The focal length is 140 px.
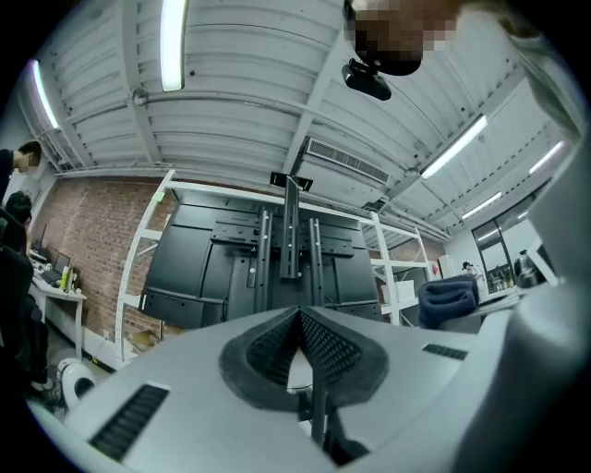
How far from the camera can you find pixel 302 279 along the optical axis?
1.934 ft

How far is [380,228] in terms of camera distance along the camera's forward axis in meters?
1.327

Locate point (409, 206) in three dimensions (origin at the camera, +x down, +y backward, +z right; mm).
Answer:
(-668, -2467, 2432)

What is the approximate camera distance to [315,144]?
1.377 m

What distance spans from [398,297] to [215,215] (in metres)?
1.684

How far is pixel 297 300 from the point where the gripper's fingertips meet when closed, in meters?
0.475

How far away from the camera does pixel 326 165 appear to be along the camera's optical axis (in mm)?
1579

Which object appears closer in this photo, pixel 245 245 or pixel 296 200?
pixel 245 245

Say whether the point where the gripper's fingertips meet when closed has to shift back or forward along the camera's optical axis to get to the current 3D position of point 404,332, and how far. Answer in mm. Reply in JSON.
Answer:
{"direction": "back", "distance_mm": 53}

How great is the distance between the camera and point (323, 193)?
1.955 meters

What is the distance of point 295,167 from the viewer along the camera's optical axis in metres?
1.766

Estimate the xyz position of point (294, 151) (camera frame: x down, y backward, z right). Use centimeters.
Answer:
(-103.8, -153.2, -2.1)

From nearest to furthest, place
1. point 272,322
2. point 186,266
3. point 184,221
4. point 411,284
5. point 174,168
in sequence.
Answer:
point 272,322, point 186,266, point 184,221, point 411,284, point 174,168

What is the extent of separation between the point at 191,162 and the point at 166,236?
194.1cm

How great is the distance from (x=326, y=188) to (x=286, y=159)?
2.215ft

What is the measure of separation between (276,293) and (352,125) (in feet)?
6.213

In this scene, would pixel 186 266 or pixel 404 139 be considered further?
pixel 404 139

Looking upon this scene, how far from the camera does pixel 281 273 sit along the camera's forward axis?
524 mm

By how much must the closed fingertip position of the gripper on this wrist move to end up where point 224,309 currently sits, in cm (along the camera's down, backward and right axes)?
(22.3, -35.5, -27.9)

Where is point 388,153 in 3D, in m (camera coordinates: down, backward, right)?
(-1.182, -1.578, 1.300)

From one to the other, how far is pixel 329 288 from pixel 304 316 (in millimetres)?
584

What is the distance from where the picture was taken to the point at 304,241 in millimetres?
623

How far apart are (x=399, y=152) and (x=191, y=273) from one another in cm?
255.4

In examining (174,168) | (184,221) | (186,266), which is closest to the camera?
(186,266)

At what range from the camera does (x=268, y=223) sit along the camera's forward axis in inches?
22.02

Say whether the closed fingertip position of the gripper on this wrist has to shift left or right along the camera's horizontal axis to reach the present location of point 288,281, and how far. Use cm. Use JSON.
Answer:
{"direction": "left", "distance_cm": 3.9}

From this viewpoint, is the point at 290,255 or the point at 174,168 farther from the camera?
the point at 174,168
